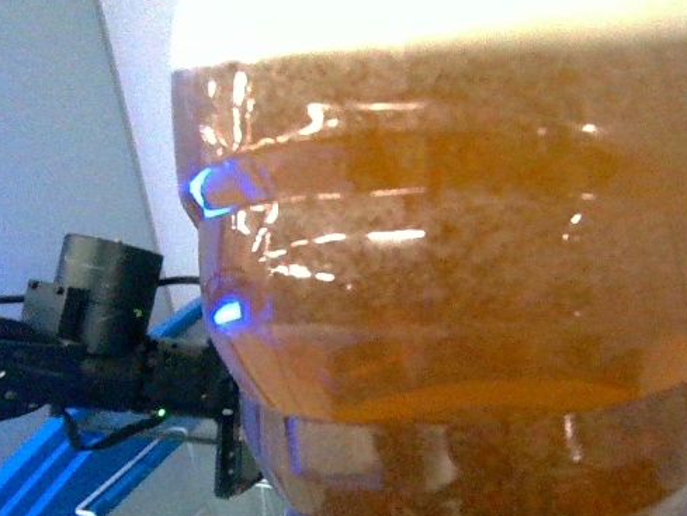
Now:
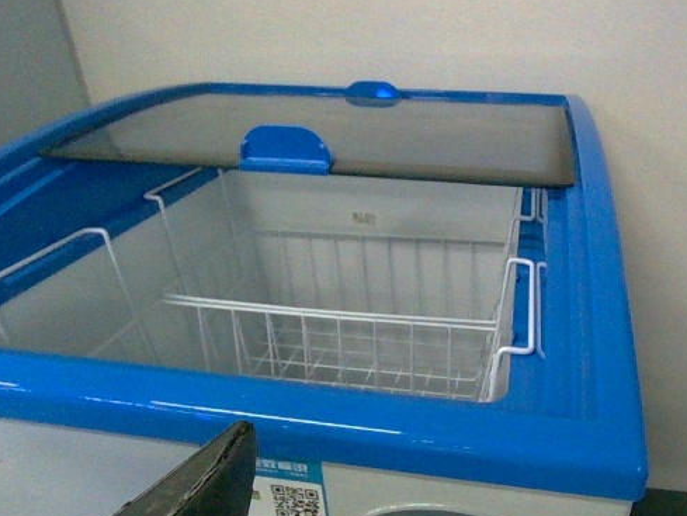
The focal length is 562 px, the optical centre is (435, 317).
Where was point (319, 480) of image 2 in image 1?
out of view
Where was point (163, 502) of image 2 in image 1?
on the gripper
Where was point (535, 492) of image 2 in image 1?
out of view
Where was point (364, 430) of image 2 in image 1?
out of view
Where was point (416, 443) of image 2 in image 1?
out of view
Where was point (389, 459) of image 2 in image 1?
out of view
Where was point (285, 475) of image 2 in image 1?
out of view
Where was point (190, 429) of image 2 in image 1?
out of view
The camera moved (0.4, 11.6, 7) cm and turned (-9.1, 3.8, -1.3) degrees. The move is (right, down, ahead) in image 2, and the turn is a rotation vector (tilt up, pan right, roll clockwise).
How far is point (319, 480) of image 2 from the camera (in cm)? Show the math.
Match in image 1: out of view, so can't triangulate
Depth by eye ~ 29.8 cm
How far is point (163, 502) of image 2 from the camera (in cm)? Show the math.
Match in image 1: it moves with the camera, so can't triangulate
Depth by eye ~ 7.6 cm
